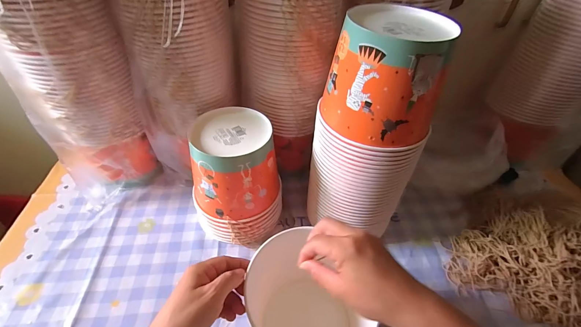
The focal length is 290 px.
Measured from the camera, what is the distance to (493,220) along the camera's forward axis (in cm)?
54.5

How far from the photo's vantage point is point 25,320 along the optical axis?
16.96 inches

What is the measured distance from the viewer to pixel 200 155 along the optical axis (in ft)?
1.400

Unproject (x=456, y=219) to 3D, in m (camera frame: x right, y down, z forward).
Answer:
(0.349, 0.117, 0.602)

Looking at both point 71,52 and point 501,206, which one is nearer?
point 71,52

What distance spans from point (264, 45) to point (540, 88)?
55.3cm

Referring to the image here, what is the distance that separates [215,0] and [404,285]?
0.444 meters

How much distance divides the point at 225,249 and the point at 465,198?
530 millimetres

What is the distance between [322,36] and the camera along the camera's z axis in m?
0.441

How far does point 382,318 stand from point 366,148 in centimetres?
20.3

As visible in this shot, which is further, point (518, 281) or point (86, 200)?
point (86, 200)

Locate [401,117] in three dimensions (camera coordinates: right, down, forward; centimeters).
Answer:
(13.5, -5.6, 34.8)

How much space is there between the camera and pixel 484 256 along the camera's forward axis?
19.63 inches

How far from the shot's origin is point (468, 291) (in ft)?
1.580

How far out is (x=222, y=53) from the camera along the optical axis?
0.495 metres

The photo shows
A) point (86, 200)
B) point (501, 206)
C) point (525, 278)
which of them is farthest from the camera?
point (86, 200)

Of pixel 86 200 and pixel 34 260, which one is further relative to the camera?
pixel 86 200

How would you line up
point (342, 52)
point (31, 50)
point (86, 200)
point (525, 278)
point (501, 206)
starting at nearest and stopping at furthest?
point (342, 52), point (31, 50), point (525, 278), point (501, 206), point (86, 200)

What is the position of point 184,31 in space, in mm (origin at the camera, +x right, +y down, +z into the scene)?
(-150, -186, 405)

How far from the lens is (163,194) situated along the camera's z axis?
62.1 centimetres

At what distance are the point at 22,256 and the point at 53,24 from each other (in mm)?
403

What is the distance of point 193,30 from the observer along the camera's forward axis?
16.22 inches

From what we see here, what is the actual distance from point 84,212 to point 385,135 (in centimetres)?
60.7
